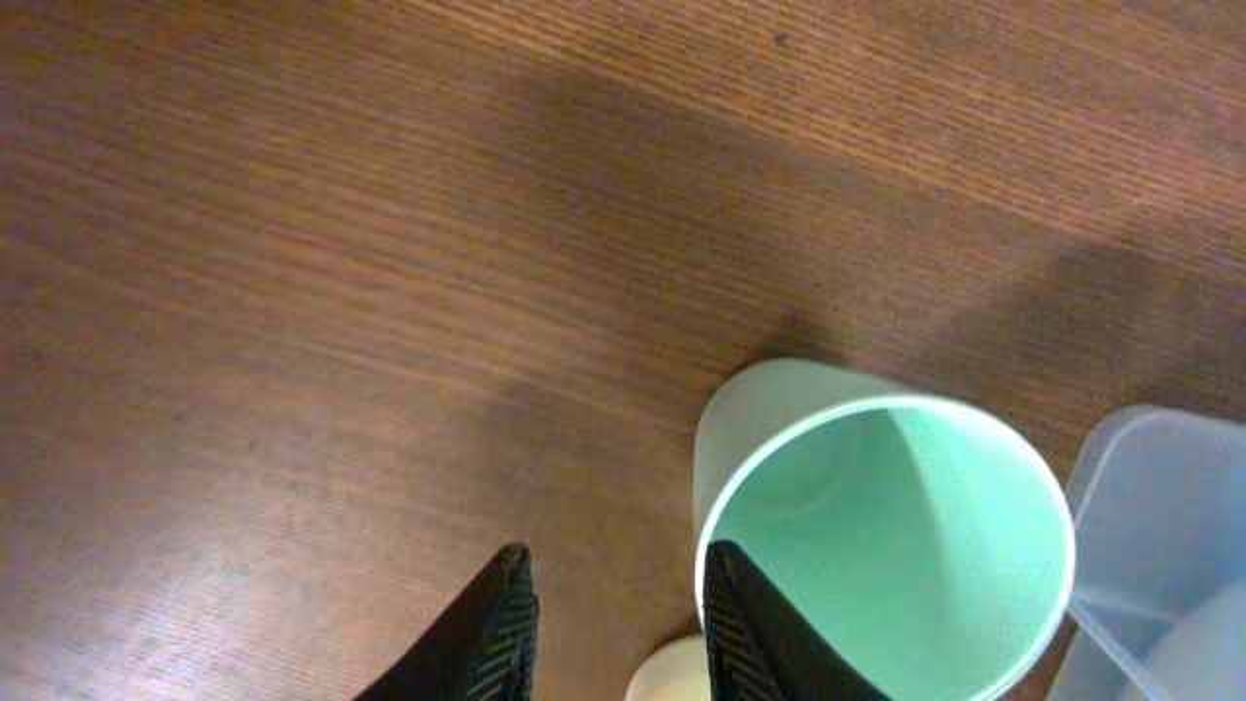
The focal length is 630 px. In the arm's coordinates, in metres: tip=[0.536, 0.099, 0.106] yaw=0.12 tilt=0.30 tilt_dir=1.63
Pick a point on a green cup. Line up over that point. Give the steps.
Green cup: pixel (886, 544)
Going straight down, the gripper lands at: (616, 399)
Offset right in the image ≈ 0.075 m
Offset up in the image ≈ -0.031 m
Image right, in the arm's axes = (cos(yaw), sin(yaw)) = (cos(0.12), sin(0.12)) = (0.993, 0.120)
Image up, in the arm's axes = (-sin(yaw), cos(yaw)) = (-0.120, 0.993)
Move = offset right × image right + offset up × image up = 0.075 × (0.993, 0.120) + (-0.031) × (-0.120, 0.993) = (0.078, -0.022) m
New position = tip + move = (0.536, 0.099) + (0.078, -0.022) = (0.614, 0.077) m
Distance to move = √(0.078² + (-0.022)²) = 0.081 m
Lined up before the move (within 0.02 m)? 0.081 ≥ 0.02, so no
